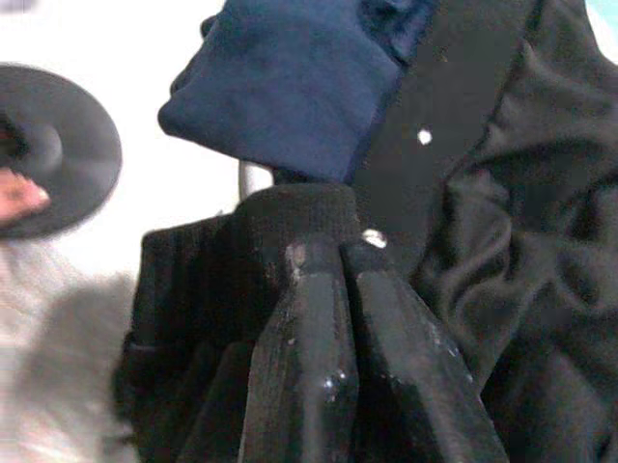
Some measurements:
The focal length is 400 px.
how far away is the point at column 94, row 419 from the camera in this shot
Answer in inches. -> Somewhere near 24.2 inches.
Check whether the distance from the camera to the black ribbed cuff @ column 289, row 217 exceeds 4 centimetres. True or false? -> true
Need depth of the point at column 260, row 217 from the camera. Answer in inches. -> Roughly 4.1 inches.
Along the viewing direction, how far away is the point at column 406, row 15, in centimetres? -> 18.2 centimetres.
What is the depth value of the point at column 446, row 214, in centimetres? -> Approximately 17.2 centimetres.
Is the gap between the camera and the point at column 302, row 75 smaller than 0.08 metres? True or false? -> false
